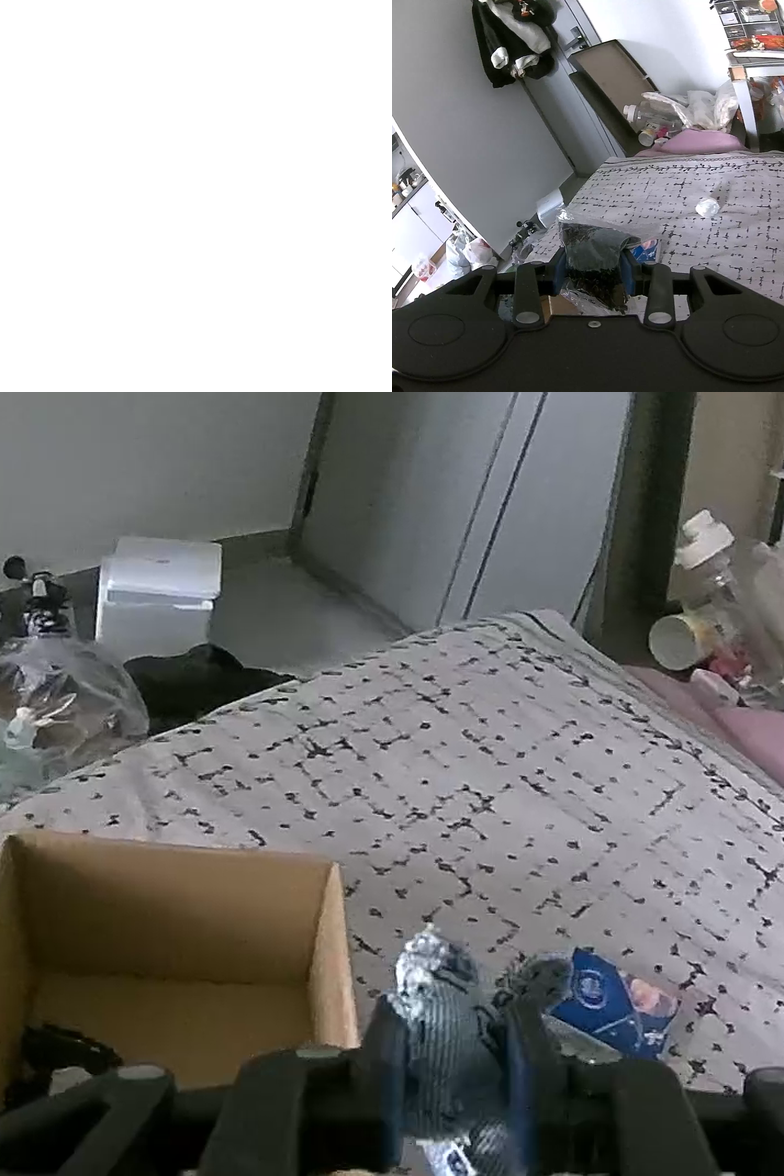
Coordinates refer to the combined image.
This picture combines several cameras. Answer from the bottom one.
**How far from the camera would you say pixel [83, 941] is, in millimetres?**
368 mm

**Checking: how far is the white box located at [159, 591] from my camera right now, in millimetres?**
1277 mm

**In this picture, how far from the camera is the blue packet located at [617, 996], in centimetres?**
42.4 cm

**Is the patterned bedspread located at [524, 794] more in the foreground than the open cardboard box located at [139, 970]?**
no

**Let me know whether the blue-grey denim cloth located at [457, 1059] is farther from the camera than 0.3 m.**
no

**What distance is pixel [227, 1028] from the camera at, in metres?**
0.378 m

